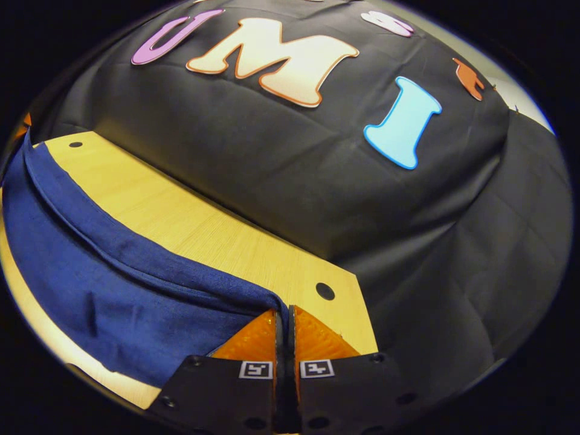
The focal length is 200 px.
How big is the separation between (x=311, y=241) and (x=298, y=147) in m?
0.278

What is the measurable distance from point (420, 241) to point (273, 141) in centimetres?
57.4

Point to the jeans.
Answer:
(98,284)

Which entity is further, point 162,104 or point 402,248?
point 402,248

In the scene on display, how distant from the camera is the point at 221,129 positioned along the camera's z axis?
1.277 ft

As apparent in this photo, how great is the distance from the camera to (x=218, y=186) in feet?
1.456

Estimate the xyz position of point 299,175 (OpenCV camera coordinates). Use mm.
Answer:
(21, -108, 426)

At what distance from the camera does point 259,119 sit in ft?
1.254

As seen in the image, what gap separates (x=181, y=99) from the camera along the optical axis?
343mm

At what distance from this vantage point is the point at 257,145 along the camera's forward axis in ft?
1.322

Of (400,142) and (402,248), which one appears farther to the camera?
(402,248)

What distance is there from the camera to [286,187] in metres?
0.441

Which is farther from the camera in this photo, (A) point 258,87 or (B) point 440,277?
(B) point 440,277

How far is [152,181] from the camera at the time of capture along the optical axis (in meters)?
0.372

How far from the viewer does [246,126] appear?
15.27 inches

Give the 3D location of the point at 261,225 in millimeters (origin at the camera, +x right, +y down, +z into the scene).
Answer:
(-72, 24, 488)

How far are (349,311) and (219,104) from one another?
0.628 meters

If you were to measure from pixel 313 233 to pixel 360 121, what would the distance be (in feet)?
1.125
